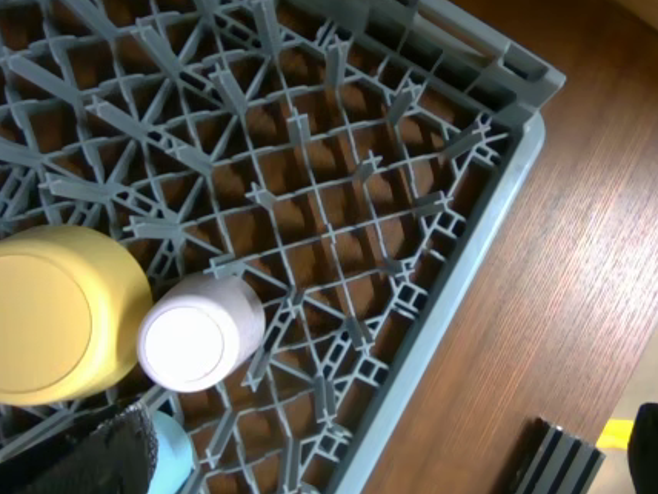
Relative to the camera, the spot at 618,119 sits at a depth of 41 centimeters.
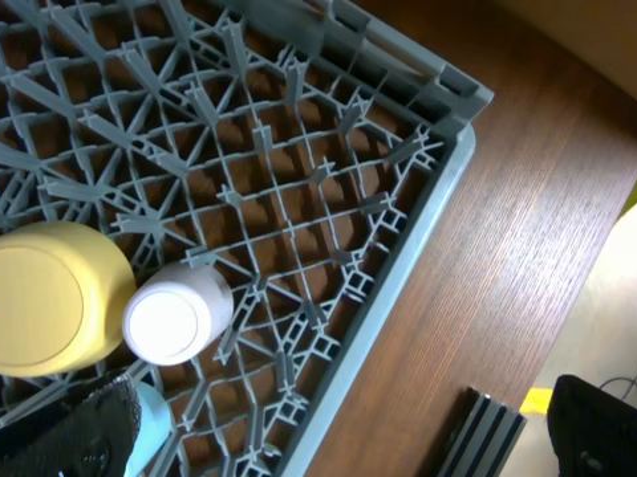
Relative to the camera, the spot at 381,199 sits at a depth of 38 centimeters.
